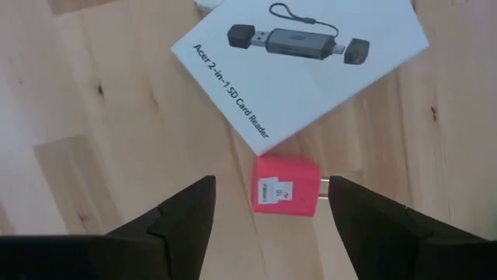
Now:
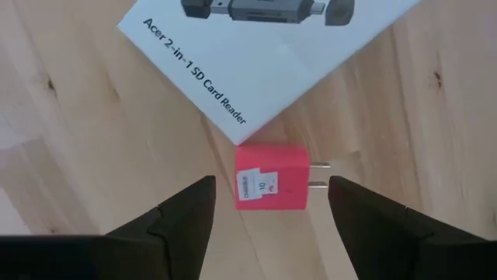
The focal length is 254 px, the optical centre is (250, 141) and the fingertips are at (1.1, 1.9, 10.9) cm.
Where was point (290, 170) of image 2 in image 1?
[304, 180]
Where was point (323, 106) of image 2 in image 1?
[334, 129]
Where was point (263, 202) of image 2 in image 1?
[279, 207]
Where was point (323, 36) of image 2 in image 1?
[340, 72]
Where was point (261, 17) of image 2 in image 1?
[291, 52]
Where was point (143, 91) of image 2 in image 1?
[179, 102]
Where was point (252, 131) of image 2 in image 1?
[273, 144]
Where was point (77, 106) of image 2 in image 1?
[120, 111]
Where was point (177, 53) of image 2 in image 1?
[218, 74]
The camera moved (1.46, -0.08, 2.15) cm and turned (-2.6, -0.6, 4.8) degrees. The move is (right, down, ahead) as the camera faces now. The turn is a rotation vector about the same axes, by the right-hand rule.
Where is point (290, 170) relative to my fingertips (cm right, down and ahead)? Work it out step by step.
In image 1: (304, 180)
Lens distortion: small
Without the rotation = (304, 180) rotated by (2.6, 0.6, -4.8) degrees = (309, 164)
Shift in x = 309 - 290 = 19 px
Pixels from centre = 309 - 250 = 59 px
Depth = (focal length * move right - pixels from centre * move ahead) / shift = (254 * 1.46 - 59 * 2.15) / 19 = (370.84 - 126.85) / 19 = 243.99 / 19 = 12.8 cm
Right of the camera = (x - centre x) * depth / focal length = (290 - 250) * 12.8 / 254 = 2.0 cm
Down from the camera = (y - centre y) * depth / focal length = (170 - 141) * 12.8 / 254 = 1.5 cm
Offset = (right, down, depth) - fingertips = (2.0, 1.5, 12.8) - (1.1, 1.9, 10.9) = (0.9, -0.4, 1.9) cm
Between the fingers? no
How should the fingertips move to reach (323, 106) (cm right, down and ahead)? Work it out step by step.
In image 1: (334, 129)
Lens distortion: small, but there's too little parallax to triangulate reliably
Estimated depth ~ 15.7 cm
Right of the camera = (x - centre x) * depth / focal length = (323 - 250) * 15.7 / 254 = 4.5 cm
Down from the camera = (y - centre y) * depth / focal length = (106 - 141) * 15.7 / 254 = -2.2 cm
Offset = (right, down, depth) - fingertips = (4.5, -2.2, 15.7) - (1.1, 1.9, 10.9) = (3.4, -4.1, 4.8) cm
Between the fingers? no
